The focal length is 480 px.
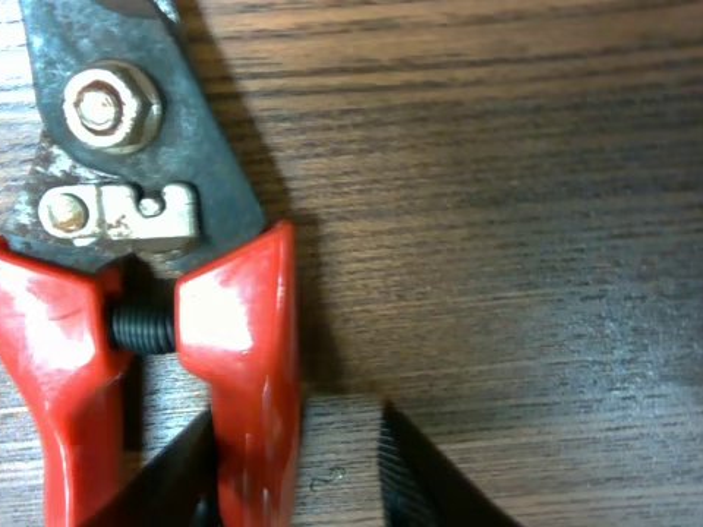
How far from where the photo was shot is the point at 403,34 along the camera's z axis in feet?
0.240

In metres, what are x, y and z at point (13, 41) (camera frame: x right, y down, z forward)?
(-0.052, -0.034, 0.067)

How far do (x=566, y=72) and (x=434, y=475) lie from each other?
0.210ft

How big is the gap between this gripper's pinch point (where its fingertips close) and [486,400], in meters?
0.038

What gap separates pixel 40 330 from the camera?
0.071 meters

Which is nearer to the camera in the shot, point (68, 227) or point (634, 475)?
point (68, 227)

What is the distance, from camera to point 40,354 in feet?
0.237

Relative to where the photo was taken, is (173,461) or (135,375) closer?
(173,461)

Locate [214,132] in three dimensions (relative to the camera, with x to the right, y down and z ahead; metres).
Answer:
(-0.020, -0.020, 0.069)

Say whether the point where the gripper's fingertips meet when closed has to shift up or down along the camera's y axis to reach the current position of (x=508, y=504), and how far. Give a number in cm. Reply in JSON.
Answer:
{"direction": "down", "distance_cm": 1.9}

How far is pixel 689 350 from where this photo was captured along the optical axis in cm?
9.7

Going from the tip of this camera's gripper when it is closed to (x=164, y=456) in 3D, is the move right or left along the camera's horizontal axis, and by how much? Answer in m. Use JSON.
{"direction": "left", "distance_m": 0.018}

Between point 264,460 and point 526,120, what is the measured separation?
0.233ft

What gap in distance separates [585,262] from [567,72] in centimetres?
3.3

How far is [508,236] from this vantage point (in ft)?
0.282

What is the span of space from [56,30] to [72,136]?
0.050 ft

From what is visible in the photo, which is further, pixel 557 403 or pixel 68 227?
pixel 557 403

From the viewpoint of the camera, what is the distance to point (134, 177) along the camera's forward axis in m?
0.070

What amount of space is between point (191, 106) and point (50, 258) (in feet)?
0.109

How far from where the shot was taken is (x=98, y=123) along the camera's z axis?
6.5 cm

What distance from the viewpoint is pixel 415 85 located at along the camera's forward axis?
76 mm

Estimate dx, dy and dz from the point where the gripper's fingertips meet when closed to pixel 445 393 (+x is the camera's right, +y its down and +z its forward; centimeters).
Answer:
(2.8, -0.8, 0.1)

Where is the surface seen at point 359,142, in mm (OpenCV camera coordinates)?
(1, -20, 78)

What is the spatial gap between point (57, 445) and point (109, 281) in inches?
1.19

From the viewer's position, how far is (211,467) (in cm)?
7.8
